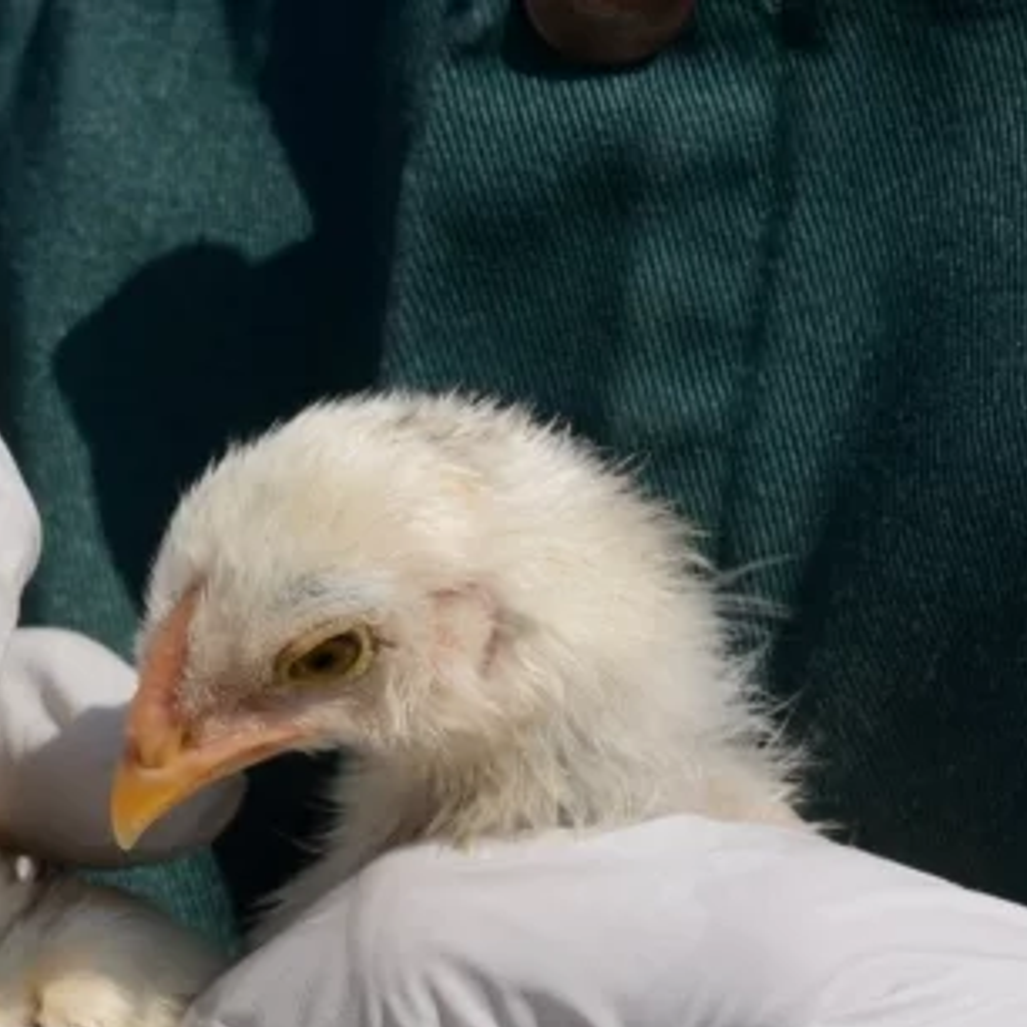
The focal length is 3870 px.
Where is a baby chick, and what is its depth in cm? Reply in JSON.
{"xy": [441, 662], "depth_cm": 34.5}
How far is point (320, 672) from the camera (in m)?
0.346
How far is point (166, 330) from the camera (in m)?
0.382
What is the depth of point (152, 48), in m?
0.386
